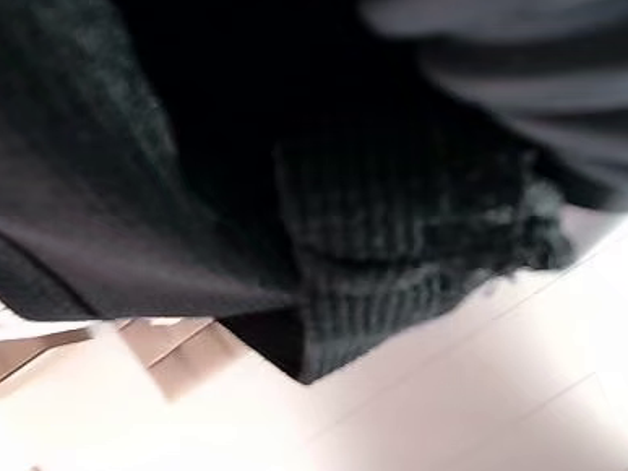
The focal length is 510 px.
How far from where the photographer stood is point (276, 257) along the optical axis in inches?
2.97

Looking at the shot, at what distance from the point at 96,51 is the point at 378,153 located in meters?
0.04

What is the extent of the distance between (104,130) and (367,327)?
0.05m

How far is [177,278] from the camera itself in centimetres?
8.3

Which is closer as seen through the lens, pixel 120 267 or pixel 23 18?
pixel 23 18

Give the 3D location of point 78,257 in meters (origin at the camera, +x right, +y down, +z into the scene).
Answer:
(-0.041, 0.004, 0.088)

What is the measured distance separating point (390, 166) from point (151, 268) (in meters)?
0.04

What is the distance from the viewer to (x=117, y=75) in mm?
66

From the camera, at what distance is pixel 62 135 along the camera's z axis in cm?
6.4

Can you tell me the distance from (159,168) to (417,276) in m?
0.04

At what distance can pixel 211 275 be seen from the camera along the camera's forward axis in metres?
0.08

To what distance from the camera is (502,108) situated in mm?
65

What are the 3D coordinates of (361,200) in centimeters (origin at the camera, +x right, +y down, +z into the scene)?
(0.6, -0.5, 7.1)

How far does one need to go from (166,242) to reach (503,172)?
0.154 feet

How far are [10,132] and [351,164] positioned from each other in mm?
43

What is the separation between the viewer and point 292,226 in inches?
2.79

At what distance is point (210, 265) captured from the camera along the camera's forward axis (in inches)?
2.94

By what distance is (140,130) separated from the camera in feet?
0.22

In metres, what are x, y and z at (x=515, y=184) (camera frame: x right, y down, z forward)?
(0.026, -0.006, 0.070)
